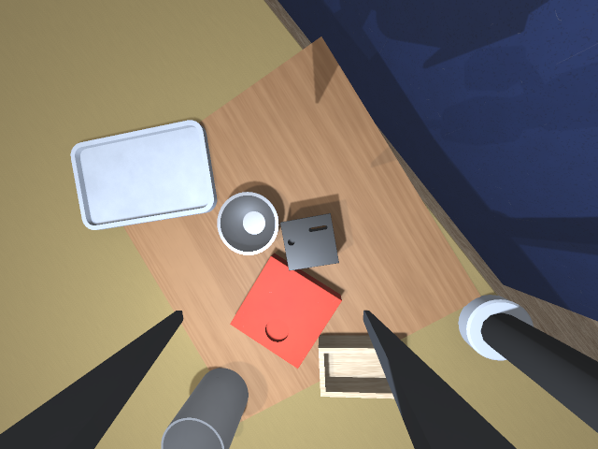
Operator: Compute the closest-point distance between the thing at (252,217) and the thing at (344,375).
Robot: 16.5 centimetres
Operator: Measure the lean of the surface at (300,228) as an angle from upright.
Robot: 90 degrees
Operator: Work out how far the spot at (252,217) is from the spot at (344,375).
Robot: 29.6 centimetres
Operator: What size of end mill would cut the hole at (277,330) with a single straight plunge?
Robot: 3.7 centimetres
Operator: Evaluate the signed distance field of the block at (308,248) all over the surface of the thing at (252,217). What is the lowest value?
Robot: 0.6 centimetres
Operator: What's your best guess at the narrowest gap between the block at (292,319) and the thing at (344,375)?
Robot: 0.6 centimetres
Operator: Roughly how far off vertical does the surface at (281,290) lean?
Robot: 90 degrees
